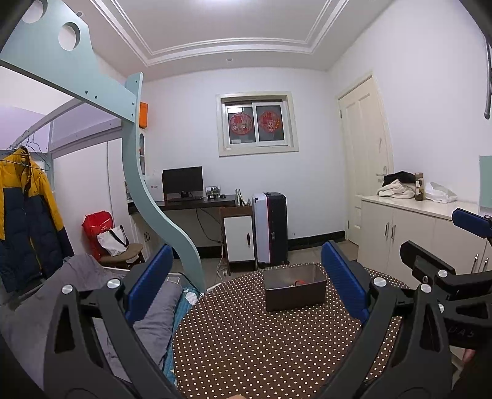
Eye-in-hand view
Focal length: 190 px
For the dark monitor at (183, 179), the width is 0.28 meters.
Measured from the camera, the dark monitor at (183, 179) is 2.16 meters away.
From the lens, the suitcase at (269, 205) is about 1.82 meters away.
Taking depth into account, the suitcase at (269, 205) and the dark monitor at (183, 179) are 1.05 meters apart.
